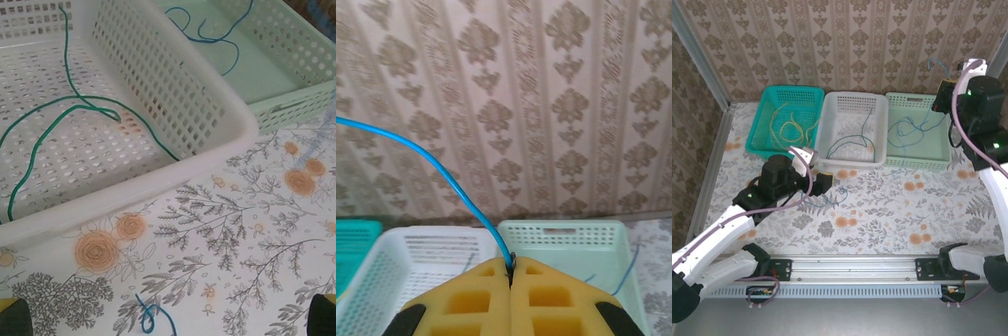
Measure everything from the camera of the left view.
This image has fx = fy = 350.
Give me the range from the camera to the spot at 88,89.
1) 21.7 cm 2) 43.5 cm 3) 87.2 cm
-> 2
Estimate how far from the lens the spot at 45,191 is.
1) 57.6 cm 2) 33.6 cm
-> 2
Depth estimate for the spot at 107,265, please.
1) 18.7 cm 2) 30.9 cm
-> 2
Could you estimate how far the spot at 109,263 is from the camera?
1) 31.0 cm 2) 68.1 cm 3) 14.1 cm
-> 1
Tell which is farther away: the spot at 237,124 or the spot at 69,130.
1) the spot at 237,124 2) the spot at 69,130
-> 2
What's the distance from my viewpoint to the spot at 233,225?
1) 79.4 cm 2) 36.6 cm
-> 2
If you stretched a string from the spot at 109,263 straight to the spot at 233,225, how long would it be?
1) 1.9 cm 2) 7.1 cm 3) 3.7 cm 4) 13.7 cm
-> 4
